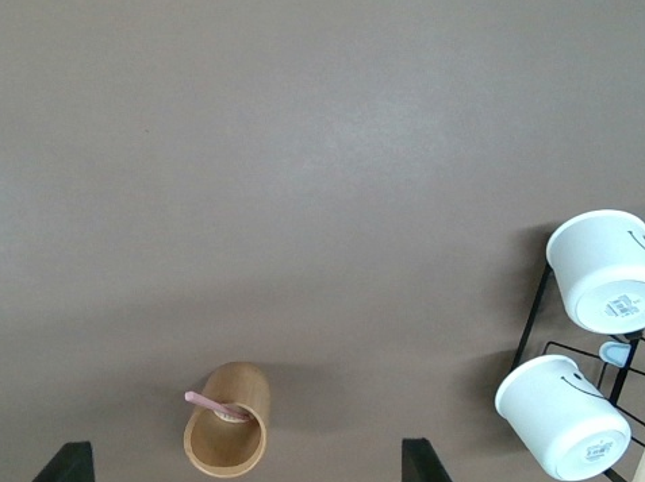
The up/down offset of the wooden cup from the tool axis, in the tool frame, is 19.1 cm down.
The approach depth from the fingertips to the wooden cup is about 37.5 cm.
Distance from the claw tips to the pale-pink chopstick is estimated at 33.3 cm.
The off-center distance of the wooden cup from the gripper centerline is 5.2 cm to the left.
